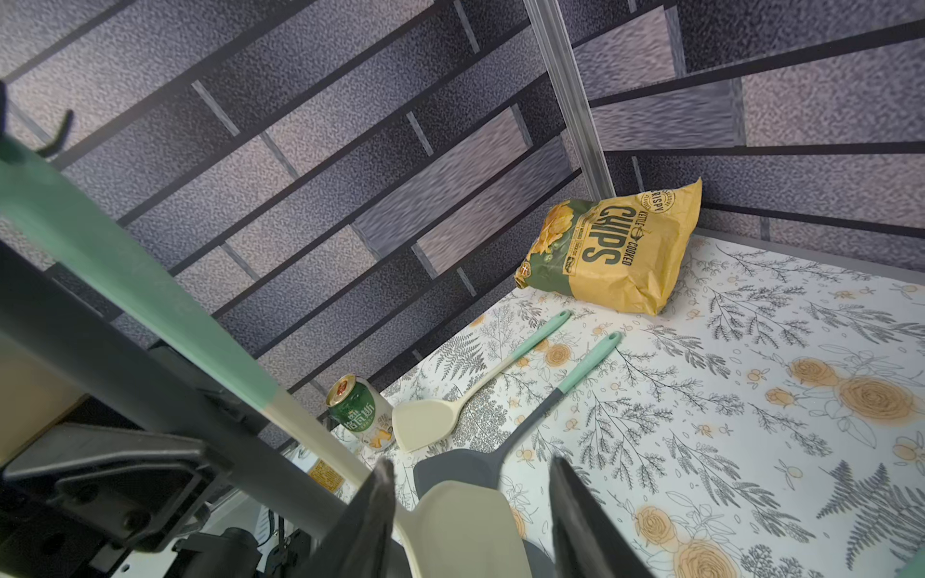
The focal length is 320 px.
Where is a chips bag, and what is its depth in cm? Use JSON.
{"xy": [605, 254], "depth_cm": 46.4}
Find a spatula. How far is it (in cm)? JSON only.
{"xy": [422, 420], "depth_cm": 47.7}
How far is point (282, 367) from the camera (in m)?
0.603
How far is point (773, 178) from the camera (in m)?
0.403
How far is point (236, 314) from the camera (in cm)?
54.9
